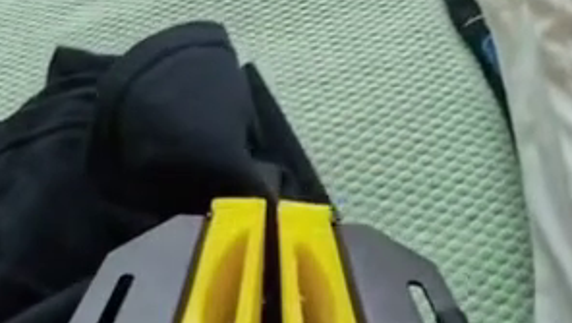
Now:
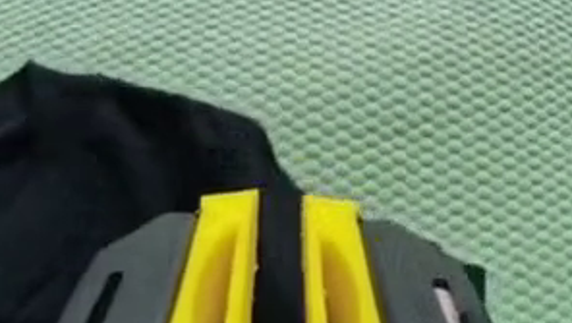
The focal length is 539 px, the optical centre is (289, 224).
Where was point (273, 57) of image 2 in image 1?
out of view
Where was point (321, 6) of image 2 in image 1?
out of view
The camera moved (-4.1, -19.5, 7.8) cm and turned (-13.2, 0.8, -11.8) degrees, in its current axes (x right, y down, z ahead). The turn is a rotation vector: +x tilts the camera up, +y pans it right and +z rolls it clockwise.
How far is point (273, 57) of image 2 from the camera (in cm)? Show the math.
Match in image 1: out of view, so can't triangulate
Depth by eye ≈ 24.1 cm
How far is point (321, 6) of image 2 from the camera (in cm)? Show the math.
Match in image 1: out of view, so can't triangulate
Depth by eye ≈ 25.3 cm
